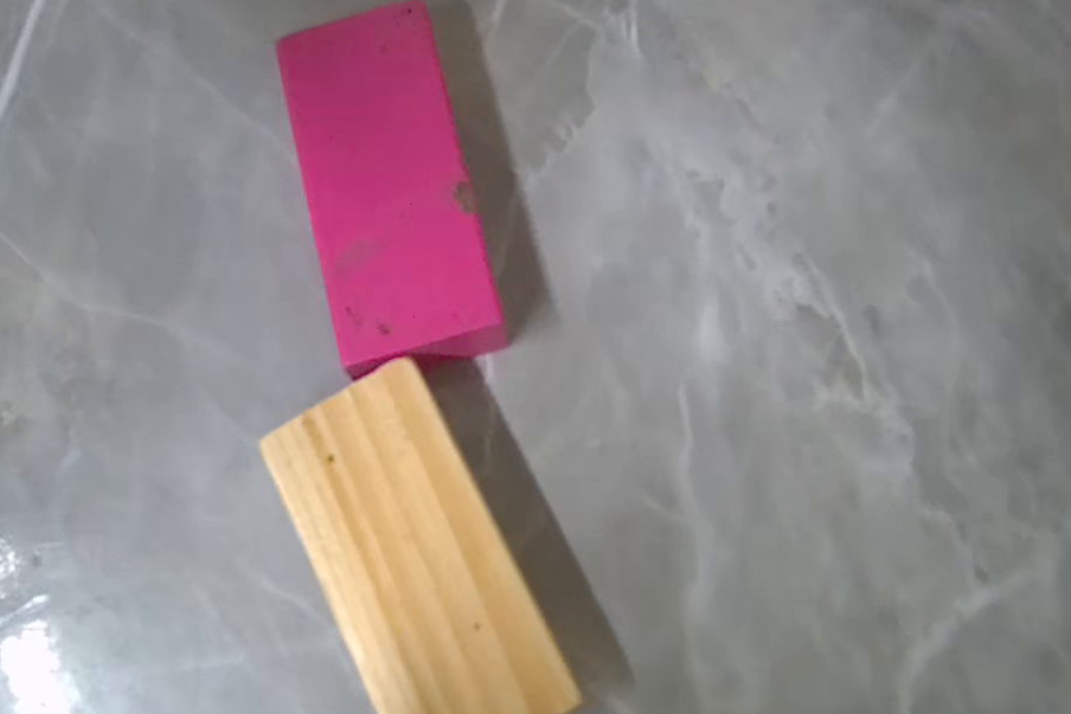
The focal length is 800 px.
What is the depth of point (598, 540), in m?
0.14
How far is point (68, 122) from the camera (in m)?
0.16
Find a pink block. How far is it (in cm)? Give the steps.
Location: (373, 123)
Edge pixels: (344, 19), (427, 357)
Span in pixels = sqrt((427 - 344)^2 + (357 - 19)^2) = 348 px
Physical span: about 6.1 cm
Depth = focal length * physical span / span in pixels = 800 * 6.1 / 348 = 14.0 cm
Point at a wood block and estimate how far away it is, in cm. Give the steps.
Location: (468, 681)
Edge pixels: (334, 616), (500, 533)
Span in pixels = sqrt((500 - 334)^2 + (616 - 533)^2) = 186 px
Physical span: about 2.9 cm
Depth = focal length * physical span / span in pixels = 800 * 2.9 / 186 = 12.5 cm
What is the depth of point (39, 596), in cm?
14.5
